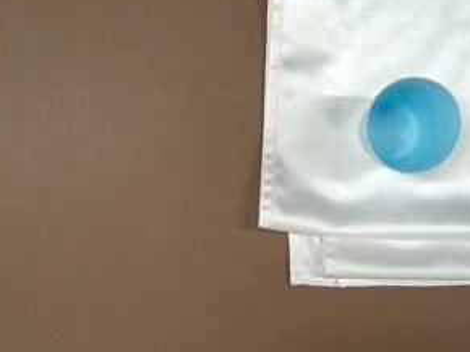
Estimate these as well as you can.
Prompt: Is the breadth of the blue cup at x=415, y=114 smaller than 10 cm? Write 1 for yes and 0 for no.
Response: 1

